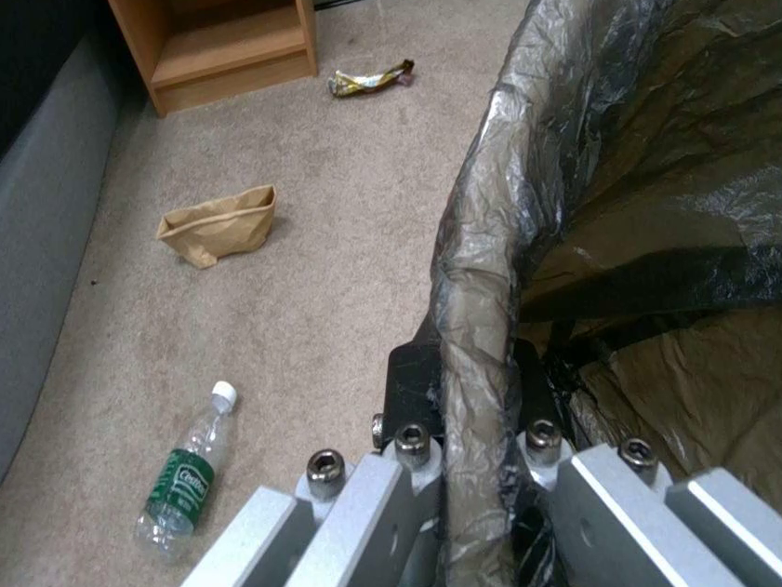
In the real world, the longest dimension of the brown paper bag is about 17.2 centimetres.
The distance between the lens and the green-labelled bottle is 50.7 centimetres.
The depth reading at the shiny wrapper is 98.8 centimetres.
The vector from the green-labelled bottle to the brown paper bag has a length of 33.2 centimetres.
